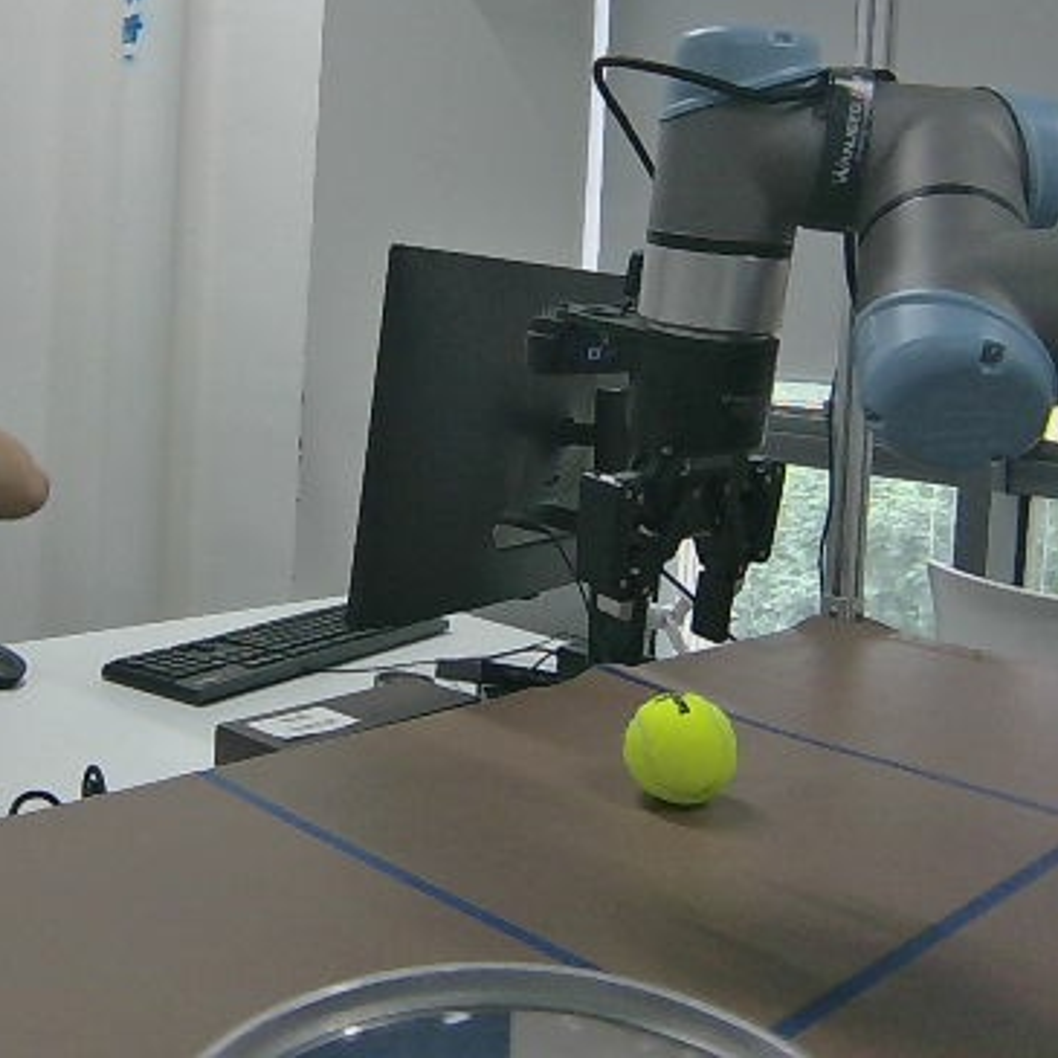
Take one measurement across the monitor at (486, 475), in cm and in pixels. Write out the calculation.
True size: about 31.1 cm
Edges: (471, 605), (511, 263)
Size in the image = sqrt((511 - 471)^2 + (605 - 263)^2) = 344 px
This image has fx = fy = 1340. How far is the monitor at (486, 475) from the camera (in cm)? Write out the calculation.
Distance = focal length * true size / size in the image = 1340 * 31.1 / 344 = 121.1 cm
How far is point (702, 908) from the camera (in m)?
0.686
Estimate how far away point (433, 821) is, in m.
0.780
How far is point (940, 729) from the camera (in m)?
1.016
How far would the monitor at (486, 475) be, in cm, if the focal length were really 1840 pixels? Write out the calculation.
Distance = focal length * true size / size in the image = 1840 * 31.1 / 344 = 166.3 cm
